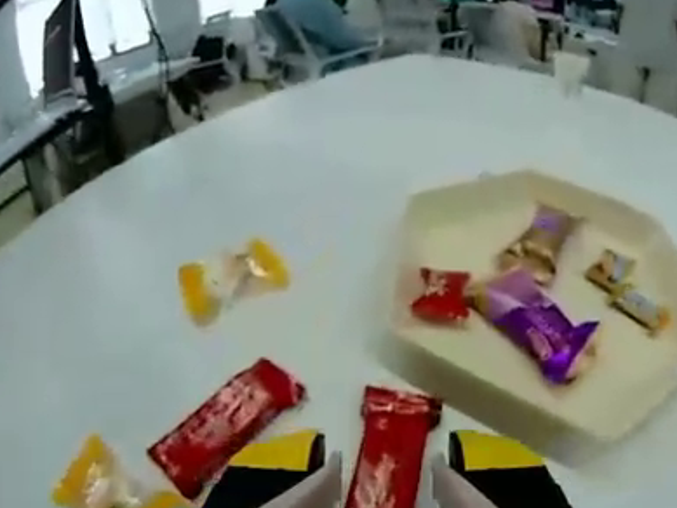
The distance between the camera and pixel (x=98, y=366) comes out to 20.5 cm.
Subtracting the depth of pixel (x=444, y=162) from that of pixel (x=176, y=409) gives -17.8 cm.
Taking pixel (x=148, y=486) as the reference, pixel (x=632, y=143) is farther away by 23.9 cm.
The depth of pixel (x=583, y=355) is 14.7 cm.
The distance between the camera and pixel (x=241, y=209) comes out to 32.9 cm.
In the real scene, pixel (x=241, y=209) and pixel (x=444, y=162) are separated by 20.4 cm, point to point.
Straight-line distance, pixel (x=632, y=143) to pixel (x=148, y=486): 62.0 cm.
